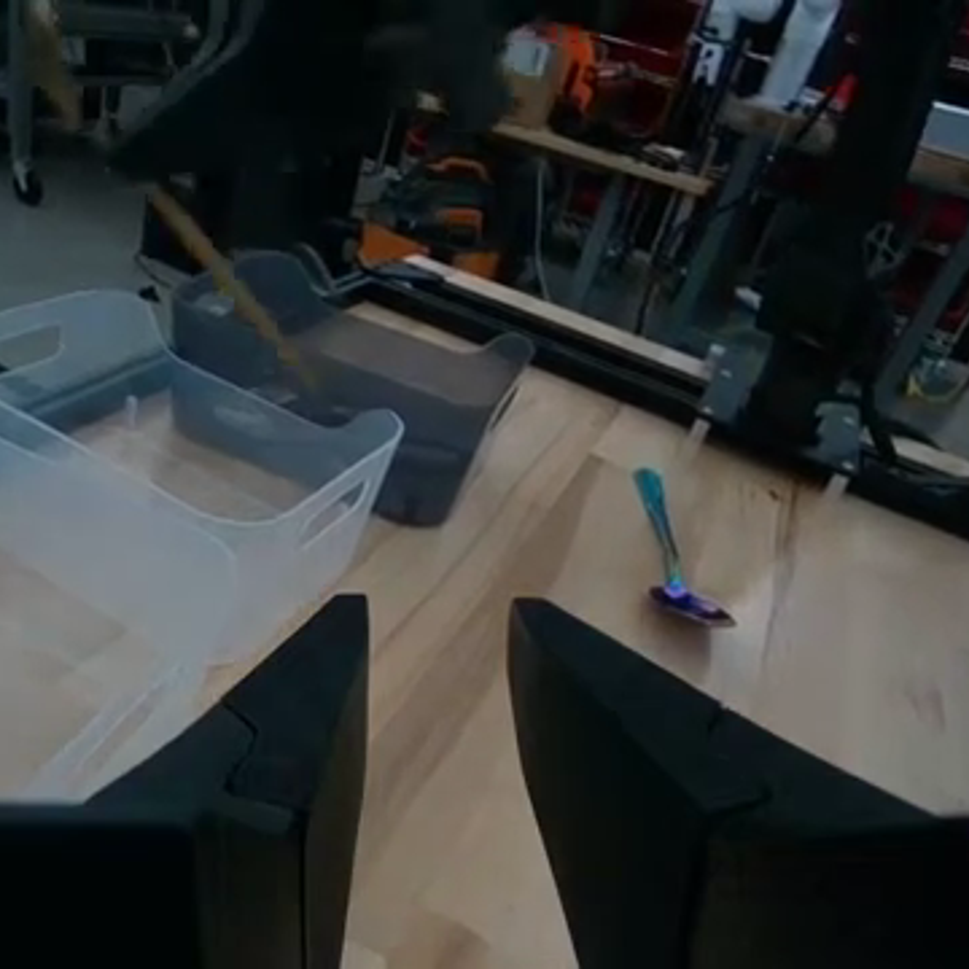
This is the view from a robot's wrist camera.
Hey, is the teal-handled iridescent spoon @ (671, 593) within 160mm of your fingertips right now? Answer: No
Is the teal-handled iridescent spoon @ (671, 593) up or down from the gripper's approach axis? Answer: Down
